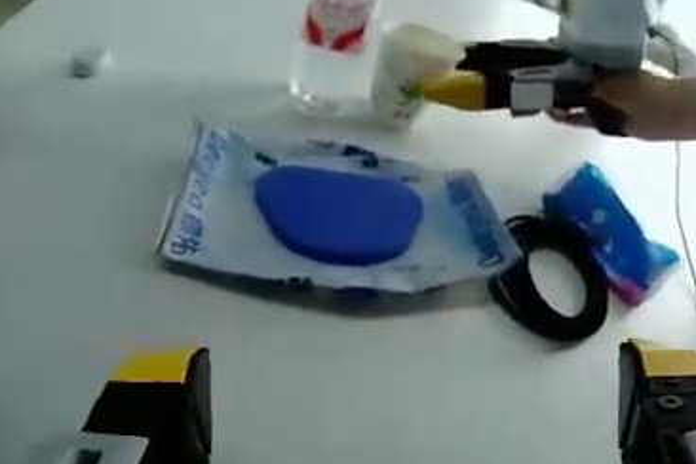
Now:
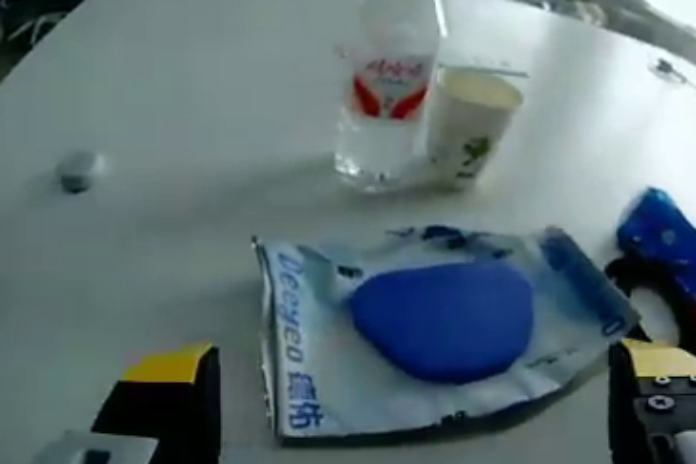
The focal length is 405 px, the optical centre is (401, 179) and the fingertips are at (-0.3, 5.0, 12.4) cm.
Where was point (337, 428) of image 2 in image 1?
[204, 261]
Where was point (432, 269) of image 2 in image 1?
[335, 173]
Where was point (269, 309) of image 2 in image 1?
[187, 164]
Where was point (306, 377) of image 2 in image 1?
[198, 221]
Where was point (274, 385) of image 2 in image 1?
[170, 217]
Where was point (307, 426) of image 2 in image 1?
[183, 254]
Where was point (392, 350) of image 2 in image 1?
[276, 221]
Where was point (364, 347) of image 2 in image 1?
[255, 213]
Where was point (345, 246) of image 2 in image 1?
[271, 143]
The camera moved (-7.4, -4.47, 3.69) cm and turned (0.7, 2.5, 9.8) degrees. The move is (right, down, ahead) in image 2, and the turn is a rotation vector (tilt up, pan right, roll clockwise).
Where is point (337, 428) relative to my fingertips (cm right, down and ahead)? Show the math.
Same point in image 1: (204, 261)
Lens distortion: too large to triangulate
Depth by eye ~ 15.0 cm
Right of the camera ~ -2.8 cm
Down from the camera ~ 10.8 cm
From the fingertips = (right, down, depth) - fingertips = (-2.8, 10.8, 15.0) - (-0.3, 5.0, 12.4) = (-2.5, 5.8, 2.6) cm
Would closing now pinch that exact spot? no
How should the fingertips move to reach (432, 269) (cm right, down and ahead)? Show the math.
Same point in image 1: (335, 173)
Lens distortion: small
Without the rotation = (335, 173) rotated by (-0.7, -2.5, -9.8) degrees = (317, 191)
Disparity in x = 317 - 432 = -115 px
Pixels from centre = 317 - 401 = -84 px
Depth = (focal length * move right - pixels from centre * move ahead) / disparity = (405 * (-7.4) - (-84) * 3.69) / (-115) = (-2997 - (-309.96)) / (-115) = -2687.04 / (-115) = 23.4 cm
Right of the camera = (x - centre x) * depth / focal length = (432 - 401) * 23.4 / 405 = 1.8 cm
Down from the camera = (y - centre y) * depth / focal length = (269 - 179) * 23.4 / 405 = 5.2 cm
From the fingertips = (right, down, depth) - fingertips = (1.8, 5.2, 23.4) - (-0.3, 5.0, 12.4) = (2.1, 0.2, 11.0) cm
Would closing now pinch that exact spot? no
